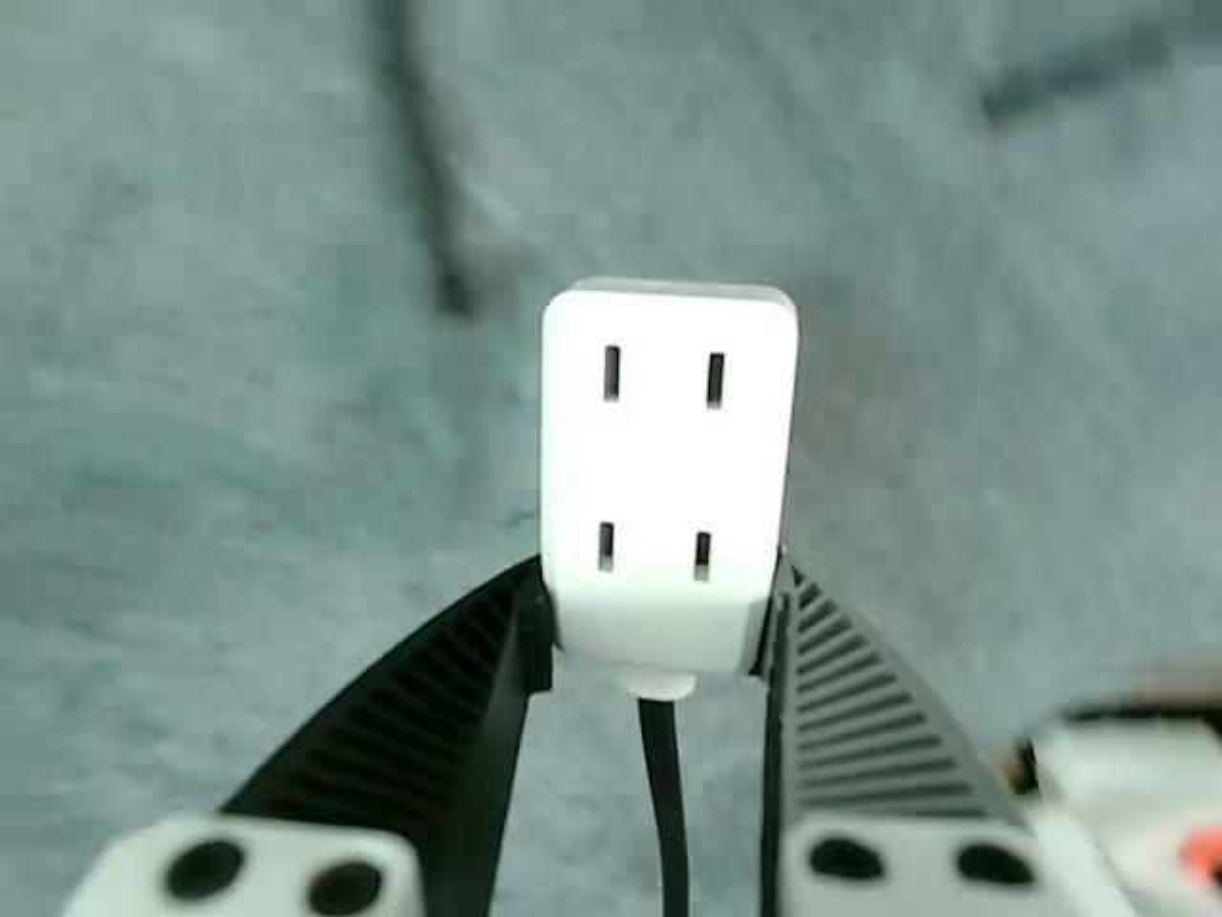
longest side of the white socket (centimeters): 5.6
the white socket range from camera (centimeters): 11.7
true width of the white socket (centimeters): 3.4
